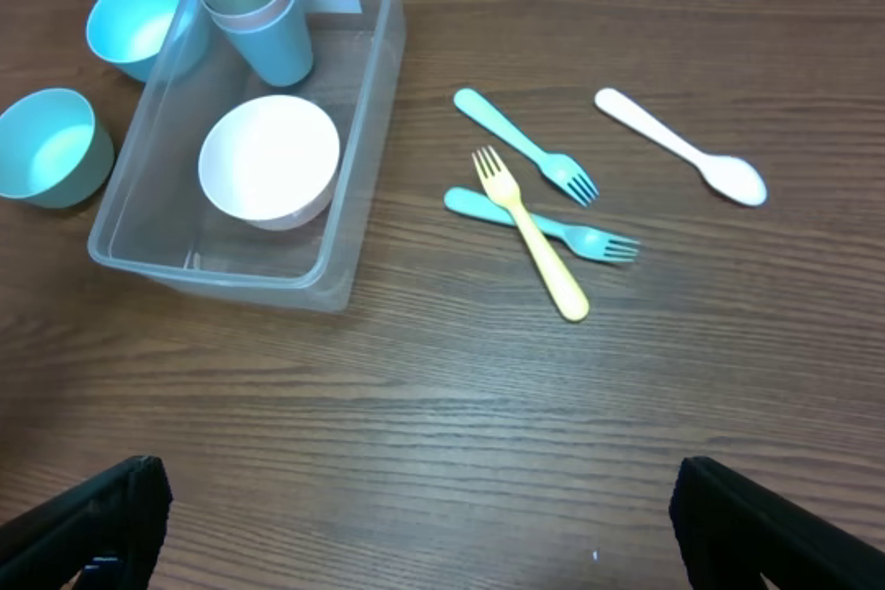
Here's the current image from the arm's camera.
Operator: From the camera's angle, does the teal utensil near (559,166) head right if it's pushed away from the white spoon near (728,172)?
Robot: No
Operator: Is it true or false that the white spoon near (728,172) lies on the side of the teal utensil near (559,166) opposite the left?
Robot: True
Operator: If the image centre were the origin and the x-axis pointed right, would the white bowl near (269,158)'s x value be negative or positive?
Robot: Negative
Operator: To push the white bowl near (269,158) off the farther of the photo's left and right edges, which side of it do I poke, right or left?
Robot: Left
